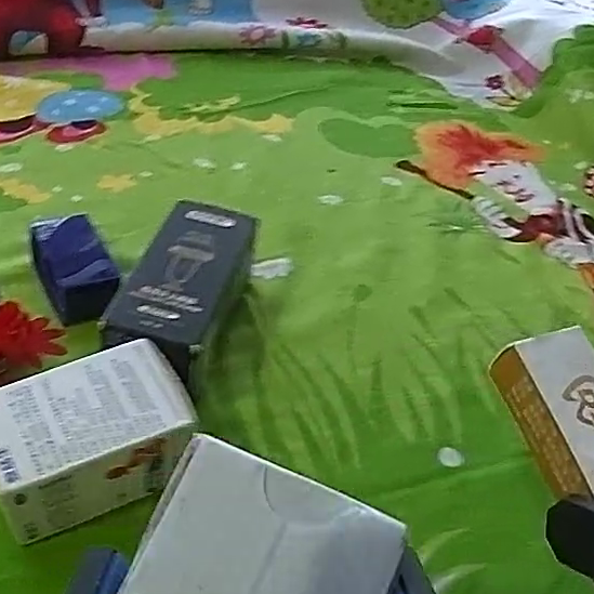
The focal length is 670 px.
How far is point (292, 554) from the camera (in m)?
0.106
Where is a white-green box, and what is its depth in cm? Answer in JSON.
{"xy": [81, 436], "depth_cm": 20.5}
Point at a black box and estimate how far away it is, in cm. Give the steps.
Position in the image: (184, 279)
Edge pixels: (138, 260), (231, 309)
Span in the image = √((231 − 138)² + (309 − 260)²) = 105 px
True span ≈ 4.2 cm
Depth = focal length × true span ÷ span in the image = 670 × 4.2 ÷ 105 = 26.8 cm
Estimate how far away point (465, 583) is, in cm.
23.6
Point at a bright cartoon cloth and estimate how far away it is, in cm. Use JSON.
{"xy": [368, 247], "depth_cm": 34.7}
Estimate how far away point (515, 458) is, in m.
0.276
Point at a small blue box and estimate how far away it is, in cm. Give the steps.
Position in the image: (70, 263)
Edge pixels: (40, 283), (108, 250)
Span in the image = √((108 − 40)² + (283 − 250)²) = 76 px
True span ≈ 3.3 cm
Depth = focal length × true span ÷ span in the image = 670 × 3.3 ÷ 76 = 29.1 cm
